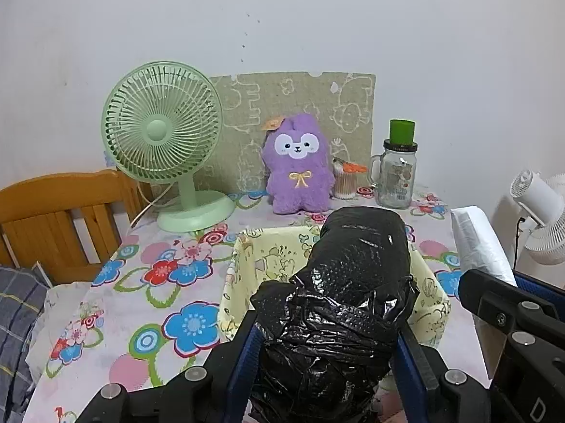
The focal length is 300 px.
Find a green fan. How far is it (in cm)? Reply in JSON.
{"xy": [163, 116], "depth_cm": 38.6}
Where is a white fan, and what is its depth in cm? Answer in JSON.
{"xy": [560, 205], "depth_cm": 62.3}
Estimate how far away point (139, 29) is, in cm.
45.2
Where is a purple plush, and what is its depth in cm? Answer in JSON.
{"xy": [294, 152], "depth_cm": 57.8}
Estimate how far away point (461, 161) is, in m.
0.742
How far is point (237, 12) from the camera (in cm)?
48.6
